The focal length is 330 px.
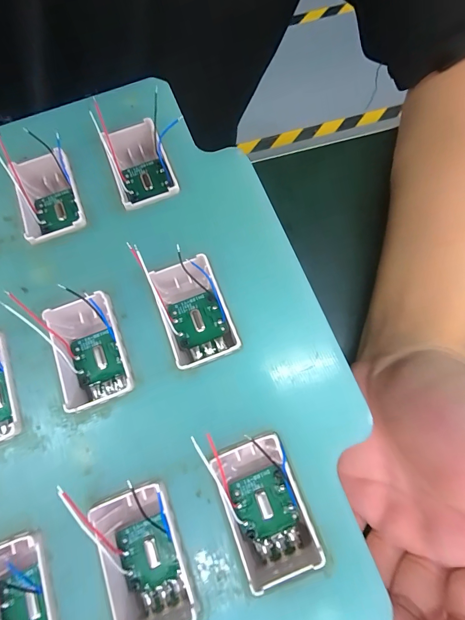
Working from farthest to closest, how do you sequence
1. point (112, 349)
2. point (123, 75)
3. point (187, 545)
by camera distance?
1. point (123, 75)
2. point (112, 349)
3. point (187, 545)

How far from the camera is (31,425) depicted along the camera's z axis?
3.54 inches

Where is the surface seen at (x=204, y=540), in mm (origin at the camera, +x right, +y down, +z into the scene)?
(-7, 57, 80)

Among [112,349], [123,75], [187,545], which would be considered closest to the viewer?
[187,545]

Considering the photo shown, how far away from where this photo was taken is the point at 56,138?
0.105m

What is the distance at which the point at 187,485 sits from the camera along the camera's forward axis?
0.084m

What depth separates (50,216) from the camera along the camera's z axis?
11.5 cm

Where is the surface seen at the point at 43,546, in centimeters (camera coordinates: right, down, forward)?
(-4.7, 5.8, 8.0)

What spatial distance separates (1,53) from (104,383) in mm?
176

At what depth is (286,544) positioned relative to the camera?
8.6 cm

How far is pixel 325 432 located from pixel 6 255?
0.110 metres

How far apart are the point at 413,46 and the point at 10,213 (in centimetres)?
24.6

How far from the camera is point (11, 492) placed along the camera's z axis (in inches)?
3.35

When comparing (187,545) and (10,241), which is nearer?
(187,545)

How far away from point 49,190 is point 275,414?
0.371 feet

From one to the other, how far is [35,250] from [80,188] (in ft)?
0.082

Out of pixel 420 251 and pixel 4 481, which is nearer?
pixel 4 481

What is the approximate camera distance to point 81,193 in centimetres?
10.8

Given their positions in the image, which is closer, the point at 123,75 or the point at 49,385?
the point at 49,385

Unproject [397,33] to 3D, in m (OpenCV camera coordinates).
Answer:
(0.103, -0.173, 0.204)

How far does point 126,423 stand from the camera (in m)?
0.089

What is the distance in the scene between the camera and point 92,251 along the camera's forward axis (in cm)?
10.3

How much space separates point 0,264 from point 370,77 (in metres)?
0.311
